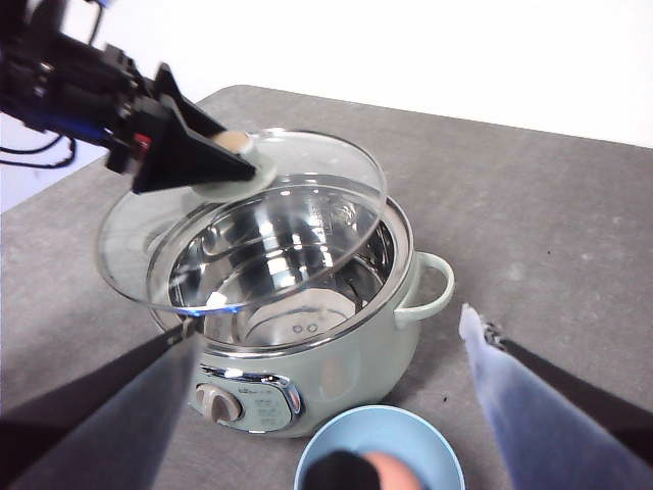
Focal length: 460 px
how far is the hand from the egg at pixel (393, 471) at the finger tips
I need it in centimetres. 28.9
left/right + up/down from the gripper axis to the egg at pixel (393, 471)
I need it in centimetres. right by 4.8, then down by 23.3
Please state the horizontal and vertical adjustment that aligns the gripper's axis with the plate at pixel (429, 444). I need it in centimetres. right by 7.4, then down by 20.4
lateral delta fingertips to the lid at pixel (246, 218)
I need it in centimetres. left by 9.1
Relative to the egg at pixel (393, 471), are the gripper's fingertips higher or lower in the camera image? higher
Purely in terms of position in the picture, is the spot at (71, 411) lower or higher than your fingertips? lower
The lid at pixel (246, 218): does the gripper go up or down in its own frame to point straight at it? down
